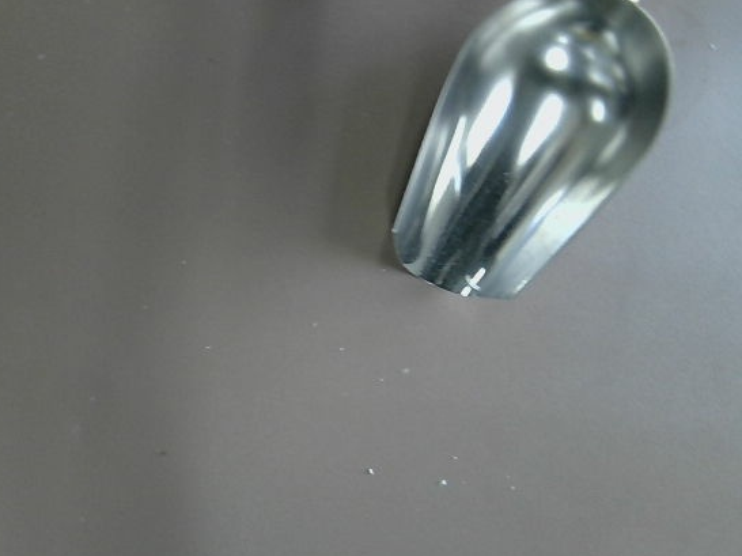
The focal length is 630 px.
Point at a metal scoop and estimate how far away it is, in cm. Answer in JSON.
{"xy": [549, 109], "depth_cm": 29.2}
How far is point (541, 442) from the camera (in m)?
0.334
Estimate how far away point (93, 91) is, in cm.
29.5
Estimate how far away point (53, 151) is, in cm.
29.6
